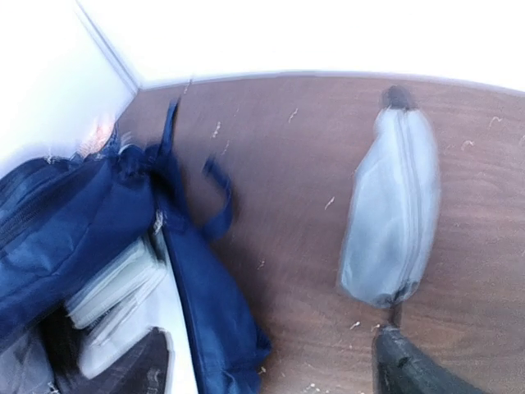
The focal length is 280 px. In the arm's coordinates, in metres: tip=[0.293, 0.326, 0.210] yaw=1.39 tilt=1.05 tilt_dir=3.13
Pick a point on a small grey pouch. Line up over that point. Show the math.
Small grey pouch: at (389, 222)
Spot straight below the gripper: (327, 356)
Error right in the picture ≈ 0.071 m
Error up in the picture ≈ 0.095 m
Picture right, in the arm's axes = (cos(yaw), sin(yaw)) = (cos(1.39), sin(1.39)) = (0.180, 0.984)
Picture up, in the arm's axes = (-sin(yaw), cos(yaw)) = (-0.984, 0.180)
Move = error right * picture right + error up * picture up = 0.071 * (0.180, 0.984) + 0.095 * (-0.984, 0.180) = (-0.081, 0.087) m
New position = tip + move = (0.293, 0.326) + (-0.081, 0.087) = (0.212, 0.413) m
Distance to move = sqrt((-0.081)^2 + 0.087^2) = 0.119 m
Lined up before moving (within 0.02 m)? 0.119 >= 0.02, so no
